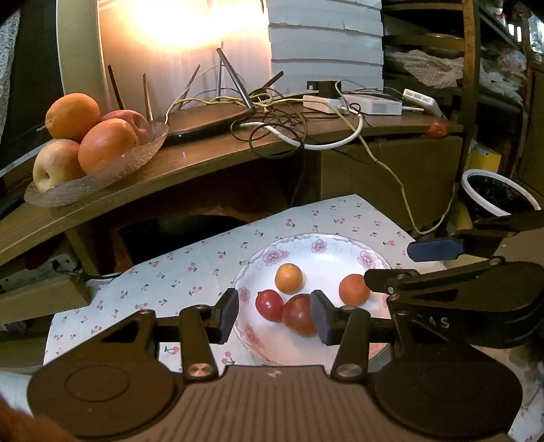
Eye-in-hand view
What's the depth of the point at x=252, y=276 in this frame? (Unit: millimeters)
Its depth is about 287 mm.
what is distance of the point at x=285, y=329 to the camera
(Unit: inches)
It's 9.7 in away.
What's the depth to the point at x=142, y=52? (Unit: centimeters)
Looks like 45.3 cm.
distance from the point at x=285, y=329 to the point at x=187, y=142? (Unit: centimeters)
About 32.2 cm, straight-line.
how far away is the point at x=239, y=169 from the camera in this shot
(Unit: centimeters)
Roughly 48.2 cm from the viewpoint.
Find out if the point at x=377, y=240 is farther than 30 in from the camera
no
